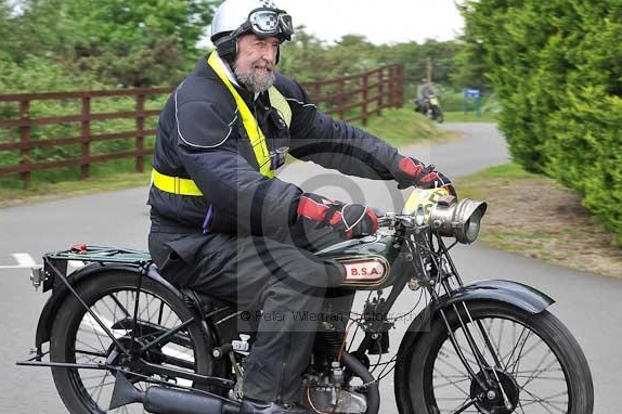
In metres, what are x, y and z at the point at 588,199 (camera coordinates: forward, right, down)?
(11.55, 2.54, -0.06)

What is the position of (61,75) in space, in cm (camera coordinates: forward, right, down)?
(2234, -437, -230)

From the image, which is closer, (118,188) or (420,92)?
(118,188)

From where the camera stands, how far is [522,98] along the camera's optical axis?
1412 centimetres

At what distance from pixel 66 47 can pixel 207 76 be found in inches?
812

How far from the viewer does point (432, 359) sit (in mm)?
5439

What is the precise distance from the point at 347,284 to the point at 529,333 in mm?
774

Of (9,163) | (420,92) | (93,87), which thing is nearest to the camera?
(9,163)

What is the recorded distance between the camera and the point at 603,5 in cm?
1151

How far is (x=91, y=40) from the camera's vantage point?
2662cm

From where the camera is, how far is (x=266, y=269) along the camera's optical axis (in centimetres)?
536

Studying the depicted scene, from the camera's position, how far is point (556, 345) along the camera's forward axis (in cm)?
507

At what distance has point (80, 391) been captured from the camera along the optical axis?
604 centimetres

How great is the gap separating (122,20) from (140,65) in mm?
3099

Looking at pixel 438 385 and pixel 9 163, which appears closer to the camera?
pixel 438 385

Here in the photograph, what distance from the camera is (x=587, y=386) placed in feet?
16.5

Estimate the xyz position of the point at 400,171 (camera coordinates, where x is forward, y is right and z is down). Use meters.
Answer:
(5.72, 0.40, -0.16)

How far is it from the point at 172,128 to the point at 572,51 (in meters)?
7.38

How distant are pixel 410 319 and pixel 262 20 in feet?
11.3

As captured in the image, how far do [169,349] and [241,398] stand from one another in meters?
0.50

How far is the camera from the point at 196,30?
28.4 meters

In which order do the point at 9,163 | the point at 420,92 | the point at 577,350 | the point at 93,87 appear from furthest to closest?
the point at 420,92
the point at 93,87
the point at 9,163
the point at 577,350

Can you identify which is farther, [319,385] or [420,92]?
[420,92]
